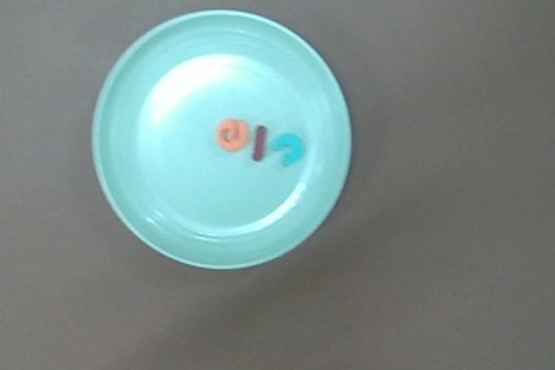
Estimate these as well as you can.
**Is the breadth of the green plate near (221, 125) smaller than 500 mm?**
yep

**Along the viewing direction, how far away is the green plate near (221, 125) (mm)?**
I'd estimate 515 mm.

